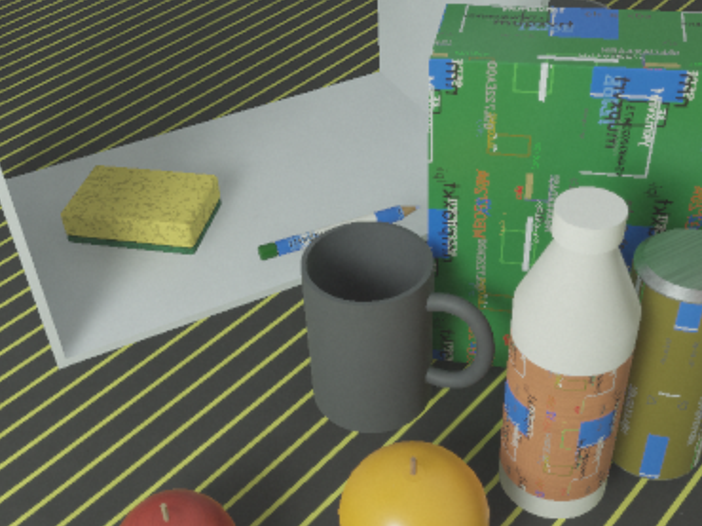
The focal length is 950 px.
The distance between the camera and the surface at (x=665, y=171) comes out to 47 centimetres.
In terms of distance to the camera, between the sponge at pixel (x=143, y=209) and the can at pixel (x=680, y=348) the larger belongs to the sponge.
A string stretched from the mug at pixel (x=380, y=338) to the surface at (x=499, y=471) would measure 10 centimetres.
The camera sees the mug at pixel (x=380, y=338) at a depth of 50 centimetres.
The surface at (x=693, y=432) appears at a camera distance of 49 centimetres.
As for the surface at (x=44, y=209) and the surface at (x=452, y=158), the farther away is the surface at (x=44, y=209).
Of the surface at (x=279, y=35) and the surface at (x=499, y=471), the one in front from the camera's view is the surface at (x=499, y=471).
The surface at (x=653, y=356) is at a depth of 46 centimetres.
